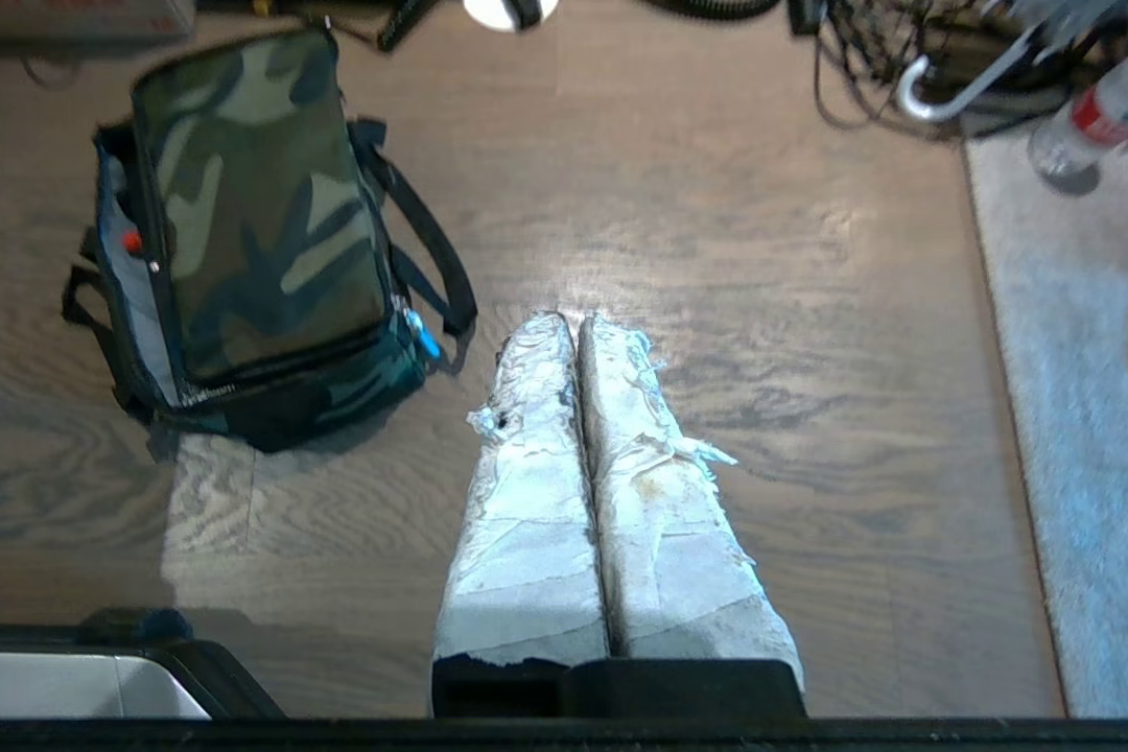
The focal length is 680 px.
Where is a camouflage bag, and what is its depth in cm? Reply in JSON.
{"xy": [264, 337], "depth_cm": 51.3}
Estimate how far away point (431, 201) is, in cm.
71.9
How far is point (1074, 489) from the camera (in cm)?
63.9
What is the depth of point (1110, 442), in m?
0.649
